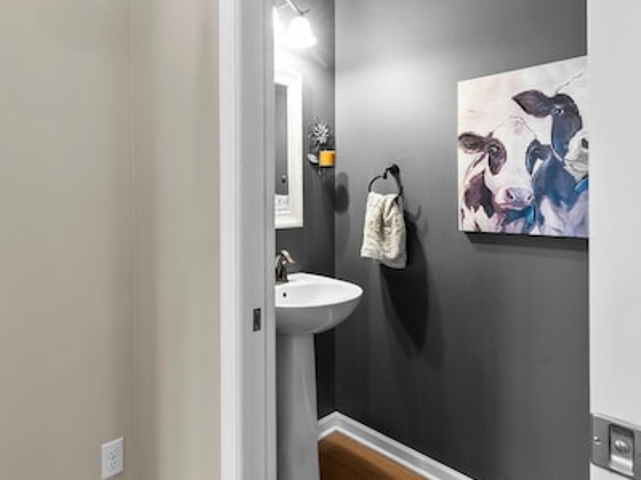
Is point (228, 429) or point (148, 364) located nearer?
point (228, 429)

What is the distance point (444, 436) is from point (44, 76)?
2.16 m

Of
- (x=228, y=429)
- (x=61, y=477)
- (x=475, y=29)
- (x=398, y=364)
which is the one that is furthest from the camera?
(x=398, y=364)

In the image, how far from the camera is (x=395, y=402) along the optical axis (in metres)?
2.26

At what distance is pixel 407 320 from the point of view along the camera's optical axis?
218cm

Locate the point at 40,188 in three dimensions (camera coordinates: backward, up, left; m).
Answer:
(-1.26, 0.16, 0.88)

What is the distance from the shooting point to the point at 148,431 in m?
1.50

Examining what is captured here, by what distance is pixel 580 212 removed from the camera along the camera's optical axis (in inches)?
63.4

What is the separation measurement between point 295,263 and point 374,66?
3.57 ft

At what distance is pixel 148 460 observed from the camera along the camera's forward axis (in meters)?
1.51

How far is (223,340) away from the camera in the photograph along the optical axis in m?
1.15

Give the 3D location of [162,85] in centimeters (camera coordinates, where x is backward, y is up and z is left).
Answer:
(-131, 51, 52)

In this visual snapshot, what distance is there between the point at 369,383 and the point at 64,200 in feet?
5.71

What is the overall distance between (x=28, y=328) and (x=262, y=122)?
38.0 inches

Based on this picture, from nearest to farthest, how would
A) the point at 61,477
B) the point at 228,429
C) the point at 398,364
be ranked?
the point at 228,429
the point at 61,477
the point at 398,364

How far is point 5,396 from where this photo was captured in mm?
1240

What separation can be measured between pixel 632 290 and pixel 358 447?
211 centimetres

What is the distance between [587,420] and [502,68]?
1359mm

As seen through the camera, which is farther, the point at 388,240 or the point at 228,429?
the point at 388,240

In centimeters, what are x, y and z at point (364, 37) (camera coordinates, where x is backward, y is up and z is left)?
(-219, 106, -22)

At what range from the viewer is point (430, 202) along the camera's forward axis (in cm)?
205

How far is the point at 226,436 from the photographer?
3.82 ft

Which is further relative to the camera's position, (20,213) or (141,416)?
(141,416)
